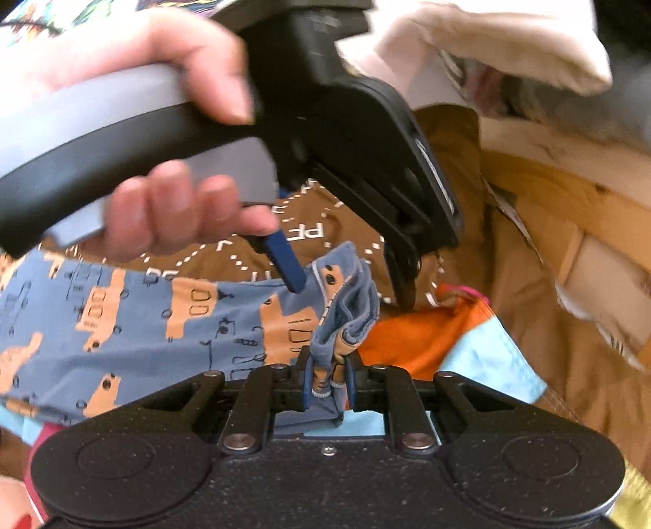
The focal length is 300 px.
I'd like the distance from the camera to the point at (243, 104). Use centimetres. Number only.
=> 7.4
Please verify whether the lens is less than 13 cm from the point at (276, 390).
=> yep
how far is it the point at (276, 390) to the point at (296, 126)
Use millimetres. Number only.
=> 91
